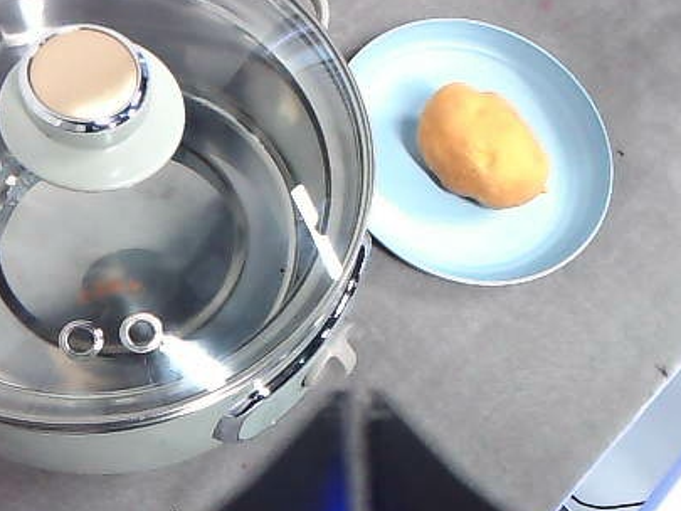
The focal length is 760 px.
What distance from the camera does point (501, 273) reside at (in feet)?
1.64

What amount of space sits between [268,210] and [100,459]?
0.557 ft

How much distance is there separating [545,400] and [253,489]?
0.41 meters

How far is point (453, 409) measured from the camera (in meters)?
0.47

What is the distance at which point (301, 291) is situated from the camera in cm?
34.3

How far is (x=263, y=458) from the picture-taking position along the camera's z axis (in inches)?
17.33

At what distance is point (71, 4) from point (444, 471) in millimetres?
349

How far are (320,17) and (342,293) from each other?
0.15m

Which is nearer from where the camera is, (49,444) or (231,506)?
(231,506)

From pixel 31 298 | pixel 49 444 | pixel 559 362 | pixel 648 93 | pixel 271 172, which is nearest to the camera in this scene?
pixel 49 444

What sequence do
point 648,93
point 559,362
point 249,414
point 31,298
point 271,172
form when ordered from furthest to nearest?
point 648,93 → point 559,362 → point 271,172 → point 31,298 → point 249,414

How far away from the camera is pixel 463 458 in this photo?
45.9 cm

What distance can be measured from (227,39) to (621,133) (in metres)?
0.31

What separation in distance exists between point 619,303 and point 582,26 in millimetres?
226

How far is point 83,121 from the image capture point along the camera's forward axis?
0.941ft

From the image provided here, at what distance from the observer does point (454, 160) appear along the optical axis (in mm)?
486

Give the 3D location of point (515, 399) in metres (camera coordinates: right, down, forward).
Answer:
(0.110, 0.091, 0.478)

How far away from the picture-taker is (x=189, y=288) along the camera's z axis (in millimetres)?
417

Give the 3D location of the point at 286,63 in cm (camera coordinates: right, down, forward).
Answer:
(-2.7, -9.9, 39.2)

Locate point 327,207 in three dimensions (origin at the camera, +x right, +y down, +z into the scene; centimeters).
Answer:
(-0.7, -2.3, 37.3)

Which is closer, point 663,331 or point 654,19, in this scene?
point 663,331

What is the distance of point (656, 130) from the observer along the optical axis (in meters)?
0.57

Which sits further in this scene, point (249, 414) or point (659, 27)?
point (659, 27)
